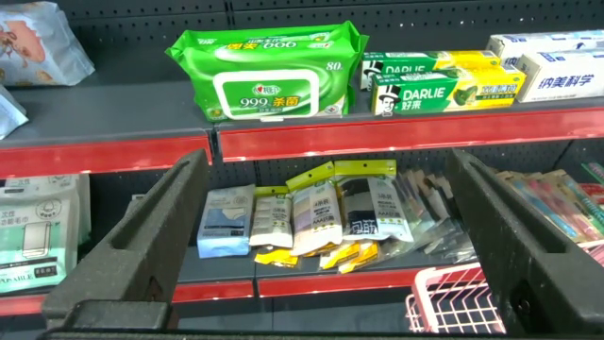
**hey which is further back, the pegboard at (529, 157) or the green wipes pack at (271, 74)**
The pegboard

